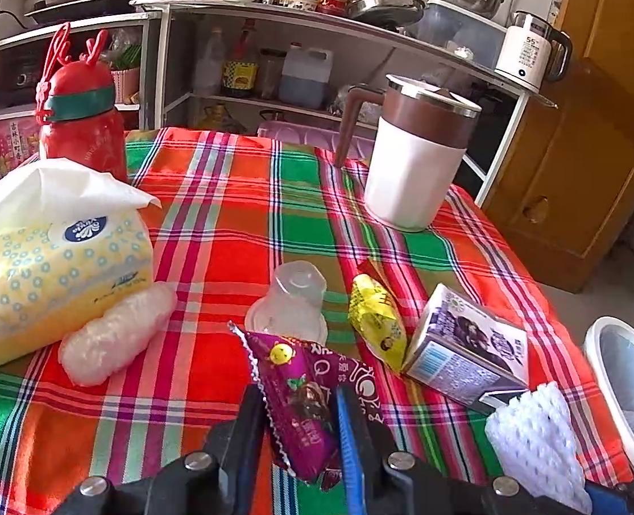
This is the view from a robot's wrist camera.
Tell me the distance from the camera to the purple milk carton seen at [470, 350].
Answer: roughly 16.9cm
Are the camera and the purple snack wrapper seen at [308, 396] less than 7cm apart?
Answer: no
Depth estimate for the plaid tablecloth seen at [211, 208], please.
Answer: roughly 28.0cm
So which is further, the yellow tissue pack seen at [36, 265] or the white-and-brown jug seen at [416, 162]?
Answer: the white-and-brown jug
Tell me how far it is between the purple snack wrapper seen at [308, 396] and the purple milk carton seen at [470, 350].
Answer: roughly 10.7cm
